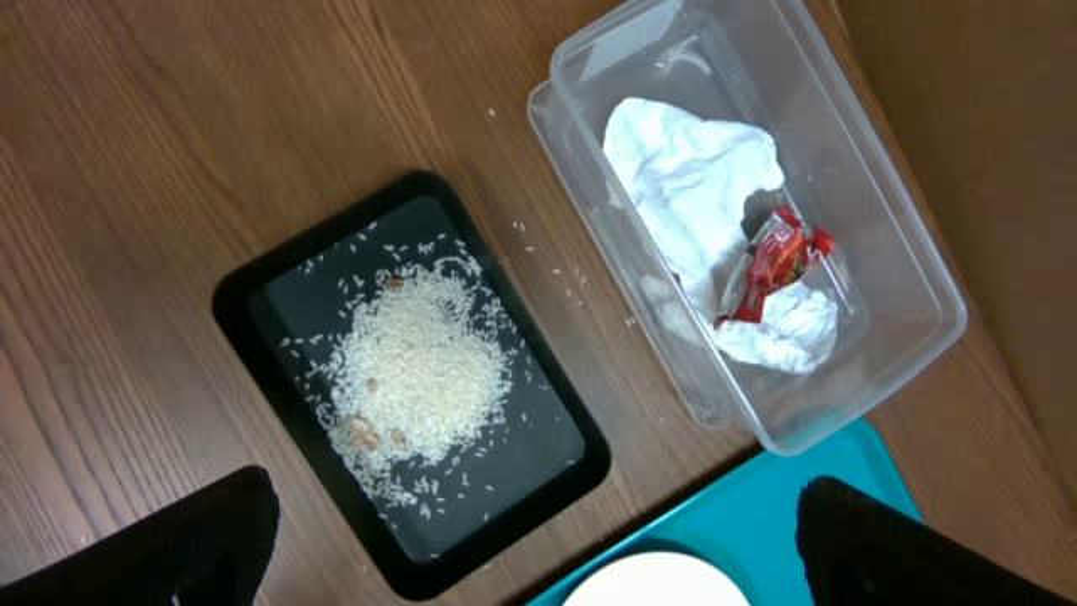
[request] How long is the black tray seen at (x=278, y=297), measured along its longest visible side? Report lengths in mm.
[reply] 289 mm
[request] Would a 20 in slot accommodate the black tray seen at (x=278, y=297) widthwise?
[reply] yes
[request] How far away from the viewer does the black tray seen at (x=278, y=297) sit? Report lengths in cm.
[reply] 40.8 cm
